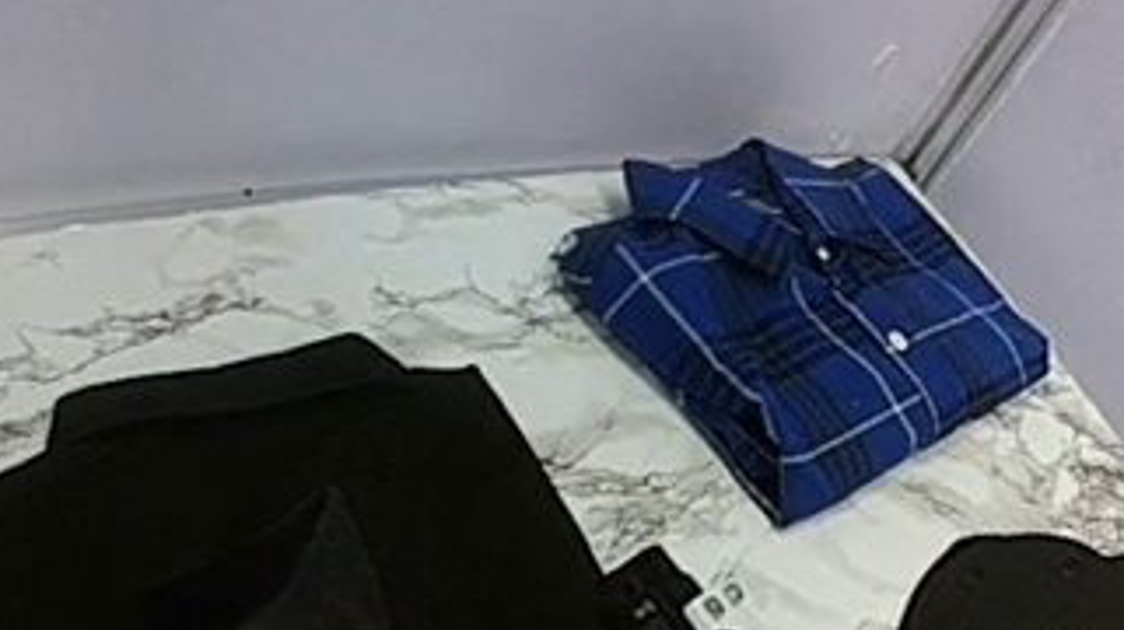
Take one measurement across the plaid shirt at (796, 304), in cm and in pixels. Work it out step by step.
True size ≈ 21.3 cm
Endpoints: (671, 169), (925, 444)
Size in pixels = √((925 − 671)² + (444 − 169)²) = 374 px
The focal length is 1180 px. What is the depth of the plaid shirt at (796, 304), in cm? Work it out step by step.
Depth = focal length × true size / size in pixels = 1180 × 21.3 / 374 = 67.2 cm
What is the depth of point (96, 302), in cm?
51.2
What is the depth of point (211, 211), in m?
0.573
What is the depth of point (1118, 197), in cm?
79.7
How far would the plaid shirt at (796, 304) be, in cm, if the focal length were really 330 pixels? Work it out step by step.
Depth = focal length × true size / size in pixels = 330 × 21.3 / 374 = 18.8 cm
